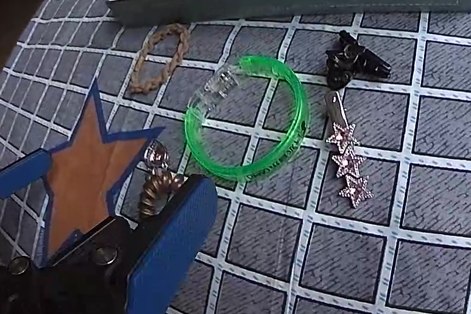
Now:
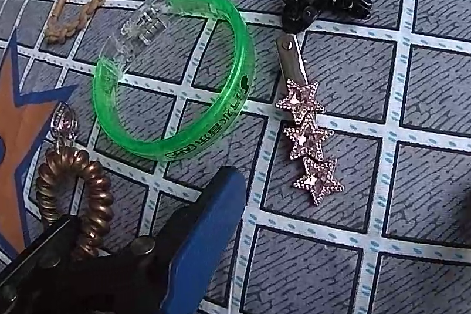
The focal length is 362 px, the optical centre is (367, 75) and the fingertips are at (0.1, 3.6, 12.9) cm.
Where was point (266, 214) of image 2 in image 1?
[319, 215]
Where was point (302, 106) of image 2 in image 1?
[344, 141]
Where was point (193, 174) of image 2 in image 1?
[266, 190]
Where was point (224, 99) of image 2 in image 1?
[289, 138]
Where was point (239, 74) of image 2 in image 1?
[299, 120]
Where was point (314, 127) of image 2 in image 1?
[353, 154]
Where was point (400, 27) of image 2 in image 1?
[412, 83]
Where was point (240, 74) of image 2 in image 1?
[300, 120]
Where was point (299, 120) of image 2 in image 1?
[342, 150]
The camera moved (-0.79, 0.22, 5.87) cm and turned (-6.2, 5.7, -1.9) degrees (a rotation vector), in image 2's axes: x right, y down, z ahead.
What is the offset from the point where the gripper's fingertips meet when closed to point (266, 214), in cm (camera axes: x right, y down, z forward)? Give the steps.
Match in image 1: (319, 215)
Lens distortion: large, but it mostly cancels out here
With the camera's turn undone = (319, 215) rotated by (6.2, -5.7, 1.9) degrees = (280, 172)
Parallax in y = 172 - 214 = -42 px
Pixels from centre = 172 - 75 = 97 px
Depth = (focal length · move down - pixels from centre · move ahead) / parallax = (362 · 0.22 - 97 · 5.87) / (-42) = (79.64 - 569.39) / (-42) = -489.75 / (-42) = 11.7 cm
Right of the camera ≈ -3.5 cm
Down from the camera ≈ 4.9 cm
Offset = (right, down, depth) - fingertips = (-3.5, 4.9, 11.7) - (0.1, 3.6, 12.9) = (-3.6, 1.3, -1.2) cm
If I closed now, would that point be between the fingertips? maybe
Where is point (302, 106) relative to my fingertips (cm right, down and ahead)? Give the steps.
Match in image 1: (344, 141)
Lens distortion: small
With the camera's turn undone = (344, 141) rotated by (6.2, -5.7, 1.9) degrees = (306, 100)
Parallax in y = 100 - 106 = -6 px, too small to triangulate
Estimated depth ≈ 12.4 cm
Right of the camera = (x - centre x) · depth / focal length = (302 - 367) · 12.4 / 362 = -2.2 cm
Down from the camera = (y - centre y) · depth / focal length = (106 - 75) · 12.4 / 362 = 1.1 cm
Offset = (right, down, depth) - fingertips = (-2.2, 1.1, 12.4) - (0.1, 3.6, 12.9) = (-2.3, -2.5, -0.5) cm
If I closed now, would that point be between the fingertips? no
